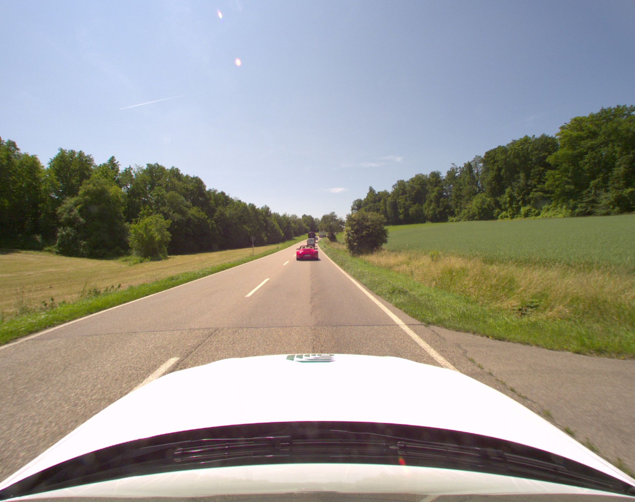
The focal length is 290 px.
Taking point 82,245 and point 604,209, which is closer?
point 82,245

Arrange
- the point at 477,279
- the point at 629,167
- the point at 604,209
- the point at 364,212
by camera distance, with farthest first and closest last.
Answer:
the point at 604,209 → the point at 629,167 → the point at 364,212 → the point at 477,279

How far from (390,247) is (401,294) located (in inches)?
1403

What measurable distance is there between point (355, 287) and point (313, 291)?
1507 mm

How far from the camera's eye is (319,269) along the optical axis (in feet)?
54.8

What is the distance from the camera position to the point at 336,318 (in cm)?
597

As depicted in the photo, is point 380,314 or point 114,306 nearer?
point 380,314

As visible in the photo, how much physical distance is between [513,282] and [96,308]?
40.4 feet

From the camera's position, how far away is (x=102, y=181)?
2100 inches

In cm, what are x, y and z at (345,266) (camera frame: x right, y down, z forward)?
(159, 88, 1741)

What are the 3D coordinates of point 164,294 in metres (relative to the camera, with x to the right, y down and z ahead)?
(-5.21, 1.45, 9.87)

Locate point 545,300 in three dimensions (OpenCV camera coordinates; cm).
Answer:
(588, 125, 792)

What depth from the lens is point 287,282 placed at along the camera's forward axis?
37.3 ft

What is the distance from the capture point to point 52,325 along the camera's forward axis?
244 inches

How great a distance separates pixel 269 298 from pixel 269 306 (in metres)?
1.02

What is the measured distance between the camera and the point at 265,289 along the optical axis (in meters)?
9.83

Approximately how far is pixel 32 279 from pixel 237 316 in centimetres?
2472

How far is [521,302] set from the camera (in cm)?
841

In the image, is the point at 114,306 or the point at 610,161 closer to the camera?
the point at 114,306

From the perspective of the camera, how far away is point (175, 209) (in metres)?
77.3

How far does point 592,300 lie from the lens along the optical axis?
7319 mm

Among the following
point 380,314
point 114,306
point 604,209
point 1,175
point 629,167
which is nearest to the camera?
point 380,314

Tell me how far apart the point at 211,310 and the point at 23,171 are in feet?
239
